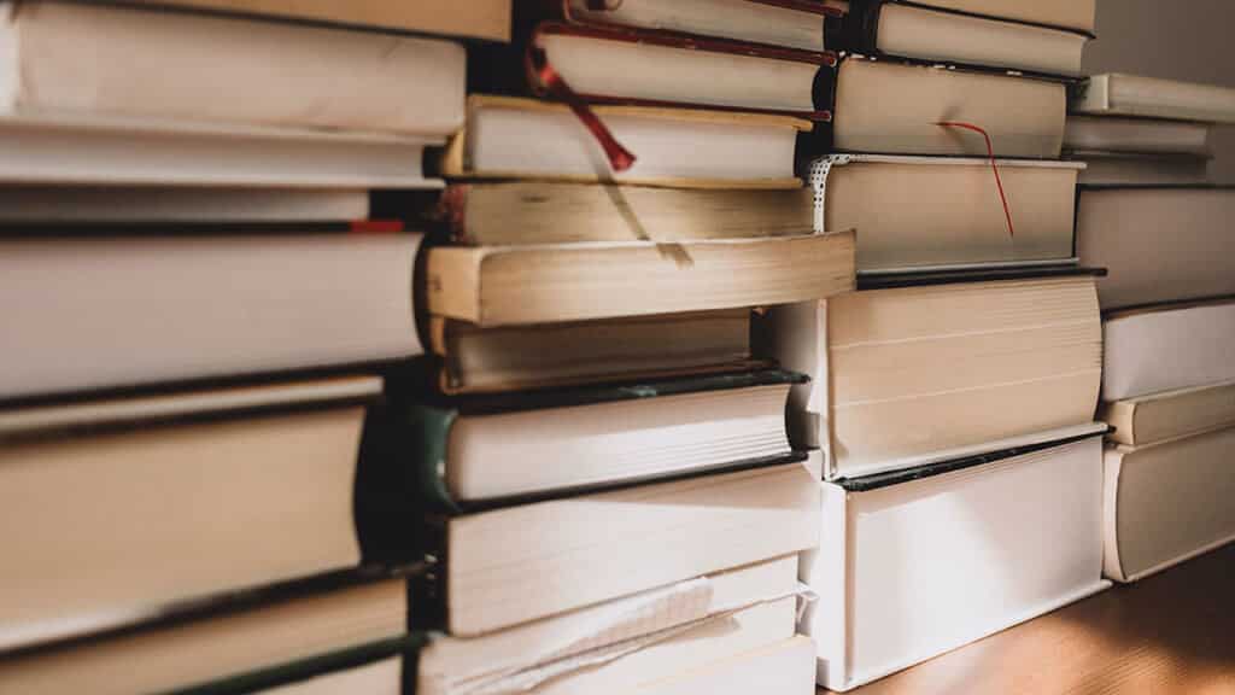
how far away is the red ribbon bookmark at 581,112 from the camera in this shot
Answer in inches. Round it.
20
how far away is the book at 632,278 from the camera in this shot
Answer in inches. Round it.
20
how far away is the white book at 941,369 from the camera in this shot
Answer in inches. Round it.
25
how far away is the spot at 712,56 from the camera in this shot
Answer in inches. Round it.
21
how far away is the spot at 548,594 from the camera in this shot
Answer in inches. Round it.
20
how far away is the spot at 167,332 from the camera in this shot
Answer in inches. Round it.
18
